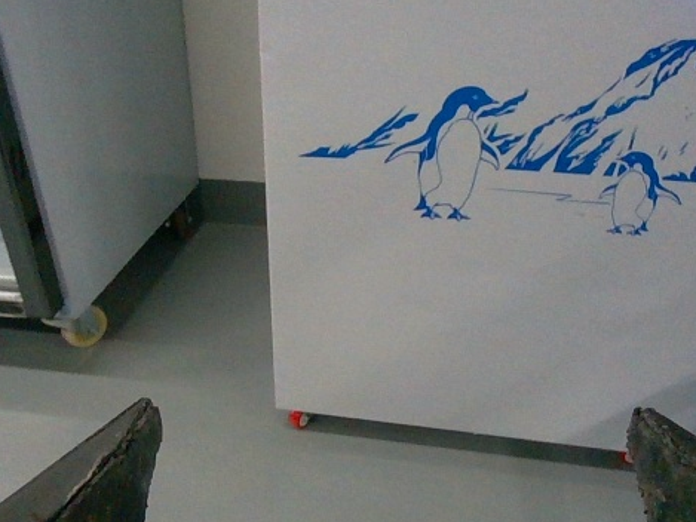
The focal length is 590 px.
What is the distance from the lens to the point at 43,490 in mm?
72

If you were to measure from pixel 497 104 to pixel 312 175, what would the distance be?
0.177 metres

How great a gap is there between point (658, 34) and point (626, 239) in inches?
6.86

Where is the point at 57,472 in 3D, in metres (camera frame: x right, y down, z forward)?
(-0.039, 0.028, 0.076)

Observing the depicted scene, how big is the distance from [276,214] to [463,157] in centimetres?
18.7

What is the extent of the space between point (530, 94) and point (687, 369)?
1.097 ft

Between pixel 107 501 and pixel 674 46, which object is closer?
pixel 107 501

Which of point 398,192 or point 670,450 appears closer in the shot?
point 670,450

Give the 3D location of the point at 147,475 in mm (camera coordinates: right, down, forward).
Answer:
(-32, 35, 93)

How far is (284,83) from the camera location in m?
0.532

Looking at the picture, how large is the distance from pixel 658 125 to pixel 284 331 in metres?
0.408

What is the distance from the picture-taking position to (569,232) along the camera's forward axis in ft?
1.814

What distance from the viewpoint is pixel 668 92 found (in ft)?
1.599

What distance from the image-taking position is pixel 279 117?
21.49 inches

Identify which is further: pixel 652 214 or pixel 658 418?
pixel 652 214

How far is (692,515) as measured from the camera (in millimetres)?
81

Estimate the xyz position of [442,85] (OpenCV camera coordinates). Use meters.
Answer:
(0.080, -0.148, 0.511)

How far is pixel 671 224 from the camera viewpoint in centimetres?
53.6

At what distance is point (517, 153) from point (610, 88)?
0.088m

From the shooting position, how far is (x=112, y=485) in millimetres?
80

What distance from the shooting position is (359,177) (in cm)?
56.0
